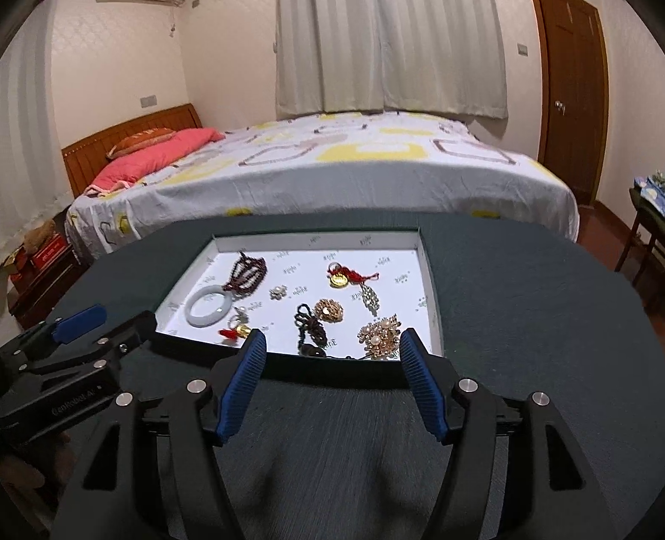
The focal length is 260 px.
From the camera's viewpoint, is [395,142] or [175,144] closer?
[395,142]

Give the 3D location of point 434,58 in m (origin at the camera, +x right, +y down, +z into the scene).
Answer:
(0.664, -1.375, 1.205)

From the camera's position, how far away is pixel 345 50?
130.0 centimetres

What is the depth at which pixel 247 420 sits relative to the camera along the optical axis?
0.640 feet

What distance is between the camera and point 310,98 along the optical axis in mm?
1593

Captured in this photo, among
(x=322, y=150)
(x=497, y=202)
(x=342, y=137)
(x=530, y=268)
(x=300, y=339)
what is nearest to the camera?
(x=300, y=339)

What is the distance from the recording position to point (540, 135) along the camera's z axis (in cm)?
135.0

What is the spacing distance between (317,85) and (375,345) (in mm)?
1886

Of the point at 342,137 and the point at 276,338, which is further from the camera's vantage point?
the point at 342,137

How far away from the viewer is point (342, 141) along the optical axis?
0.733 m

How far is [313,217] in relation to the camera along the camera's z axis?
529mm

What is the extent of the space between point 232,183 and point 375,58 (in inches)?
57.26

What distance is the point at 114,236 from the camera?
0.778 m

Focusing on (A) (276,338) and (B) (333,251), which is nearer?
(A) (276,338)

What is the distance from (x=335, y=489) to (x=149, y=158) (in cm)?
147.6

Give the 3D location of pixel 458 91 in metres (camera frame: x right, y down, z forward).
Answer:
(0.837, -1.185, 1.306)

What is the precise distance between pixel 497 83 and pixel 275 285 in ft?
6.461

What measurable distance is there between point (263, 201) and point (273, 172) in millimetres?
73

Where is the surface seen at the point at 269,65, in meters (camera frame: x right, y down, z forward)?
(-0.474, -1.538, 1.506)

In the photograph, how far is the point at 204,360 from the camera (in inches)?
9.68

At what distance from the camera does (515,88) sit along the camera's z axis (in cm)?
119.6

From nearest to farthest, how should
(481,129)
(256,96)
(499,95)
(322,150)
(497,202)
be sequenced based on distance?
(497,202) → (322,150) → (499,95) → (481,129) → (256,96)

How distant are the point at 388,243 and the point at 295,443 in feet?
0.914
